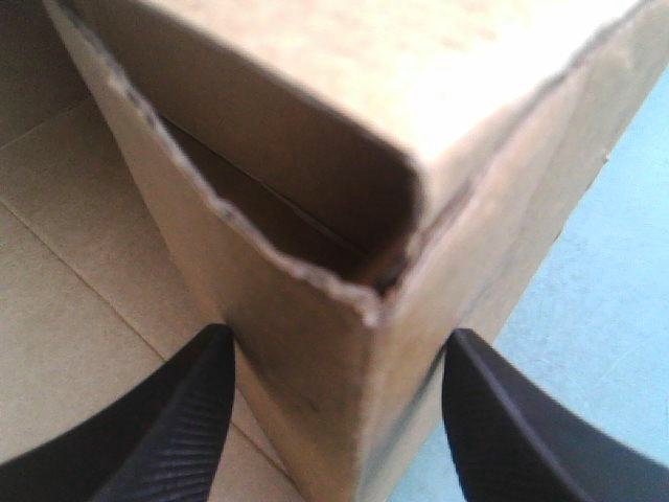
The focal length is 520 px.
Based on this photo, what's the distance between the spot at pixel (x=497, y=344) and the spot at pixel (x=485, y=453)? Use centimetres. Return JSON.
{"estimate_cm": 15}
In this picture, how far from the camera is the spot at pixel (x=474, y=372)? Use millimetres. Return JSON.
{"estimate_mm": 99}
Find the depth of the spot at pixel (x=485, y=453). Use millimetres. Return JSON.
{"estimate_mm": 93}
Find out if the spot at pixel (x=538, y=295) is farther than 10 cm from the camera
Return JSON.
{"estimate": true}
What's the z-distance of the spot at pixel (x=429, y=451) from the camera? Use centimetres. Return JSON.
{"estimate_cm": 21}
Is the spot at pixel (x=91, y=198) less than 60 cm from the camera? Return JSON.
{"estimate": true}
